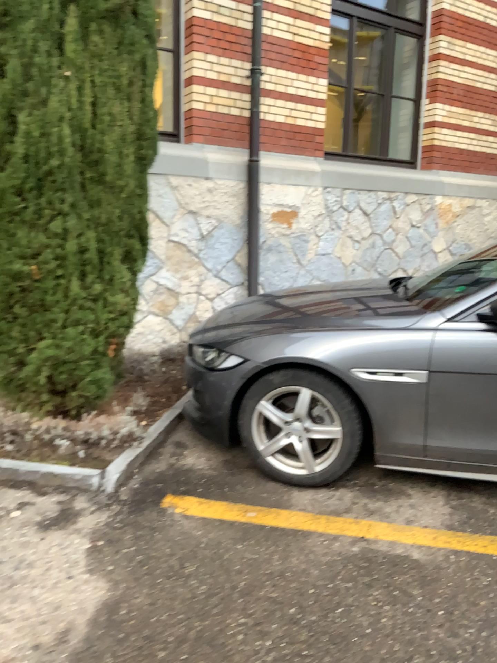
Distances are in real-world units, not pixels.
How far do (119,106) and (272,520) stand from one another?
227 centimetres

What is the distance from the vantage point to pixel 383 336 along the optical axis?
263 cm

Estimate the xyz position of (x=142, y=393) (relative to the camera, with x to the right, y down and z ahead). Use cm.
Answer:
(-70, 46, 370)

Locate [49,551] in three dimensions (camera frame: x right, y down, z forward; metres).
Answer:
(-0.82, 0.94, 2.30)

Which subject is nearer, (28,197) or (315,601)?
(315,601)

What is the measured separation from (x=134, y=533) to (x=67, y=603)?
0.47 metres

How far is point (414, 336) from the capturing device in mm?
2588

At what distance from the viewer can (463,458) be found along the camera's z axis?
2.62 meters

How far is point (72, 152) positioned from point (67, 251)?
51 cm

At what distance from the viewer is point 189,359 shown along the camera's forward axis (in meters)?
3.06

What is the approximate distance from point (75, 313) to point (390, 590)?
2.05 m

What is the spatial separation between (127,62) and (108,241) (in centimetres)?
96

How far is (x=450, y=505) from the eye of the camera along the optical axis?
8.77 feet

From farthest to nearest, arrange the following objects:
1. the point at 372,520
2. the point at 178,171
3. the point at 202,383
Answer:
the point at 178,171 > the point at 202,383 > the point at 372,520

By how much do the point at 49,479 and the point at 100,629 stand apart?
1.08 metres

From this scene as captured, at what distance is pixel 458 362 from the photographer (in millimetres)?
2531

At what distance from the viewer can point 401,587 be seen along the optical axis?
6.93 feet

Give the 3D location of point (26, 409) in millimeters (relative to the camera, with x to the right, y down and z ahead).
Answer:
(-1259, 483, 3150)

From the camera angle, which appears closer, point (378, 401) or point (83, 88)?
point (378, 401)

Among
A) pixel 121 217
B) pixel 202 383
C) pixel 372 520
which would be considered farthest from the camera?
pixel 121 217

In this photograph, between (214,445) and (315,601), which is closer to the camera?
(315,601)

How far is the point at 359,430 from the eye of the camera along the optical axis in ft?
9.29

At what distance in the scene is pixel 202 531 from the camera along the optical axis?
247 cm
